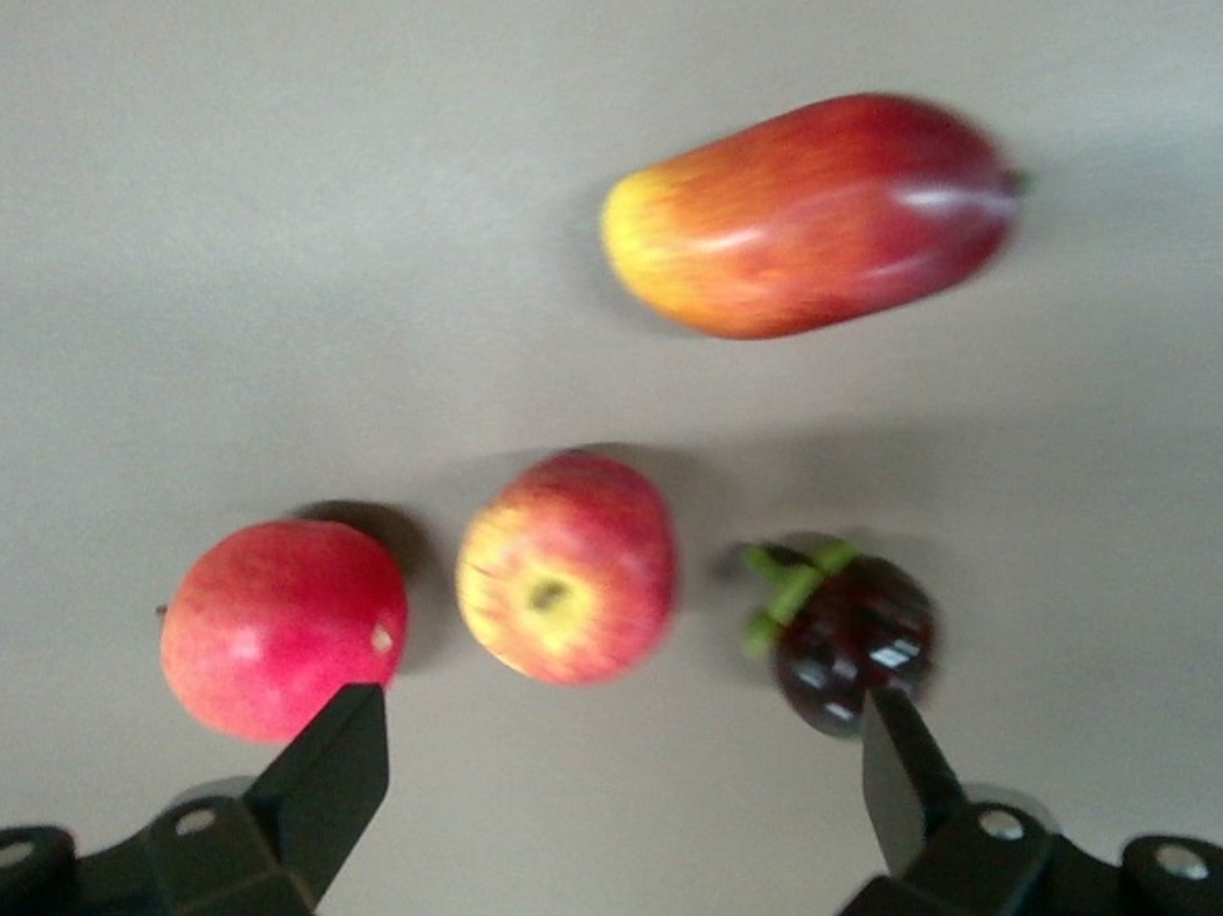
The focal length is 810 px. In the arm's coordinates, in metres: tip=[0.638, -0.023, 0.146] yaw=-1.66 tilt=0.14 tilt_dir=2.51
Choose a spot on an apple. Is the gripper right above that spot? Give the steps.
Apple: at (567, 569)
Where the gripper would land: (664, 562)
Gap right in the image ≈ -0.028 m
Gap up in the image ≈ 0.001 m
Image right, in the arm's axes = (cos(yaw), sin(yaw)) = (cos(-1.66), sin(-1.66)) = (-0.089, -0.996)
Image up, in the arm's axes = (-sin(yaw), cos(yaw)) = (0.996, -0.089)
Move = gap right × image right + gap up × image up = -0.028 × (-0.089, -0.996) + 0.001 × (0.996, -0.089) = (0.003, 0.028) m
New position = tip + move = (0.638, -0.023) + (0.003, 0.028) = (0.641, 0.005) m
Length of the move = √(0.003² + 0.028²) = 0.028 m
Lined up (within 0.02 m)? 0.028 ≥ 0.02, so no
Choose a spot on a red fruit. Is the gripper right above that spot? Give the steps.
Red fruit: at (285, 626)
Where the gripper would land: (664, 562)
Gap right in the image ≈ -0.120 m
Gap up in the image ≈ -0.019 m
Image right, in the arm's axes = (cos(yaw), sin(yaw)) = (cos(-1.66), sin(-1.66)) = (-0.089, -0.996)
Image up, in the arm's axes = (-sin(yaw), cos(yaw)) = (0.996, -0.089)
Move = gap right × image right + gap up × image up = -0.120 × (-0.089, -0.996) + (-0.019) × (0.996, -0.089) = (-0.008, 0.121) m
New position = tip + move = (0.638, -0.023) + (-0.008, 0.121) = (0.630, 0.098) m
Length of the move = √((-0.008)² + 0.121²) = 0.121 m
Lined up (within 0.02 m)? 0.121 ≥ 0.02, so no
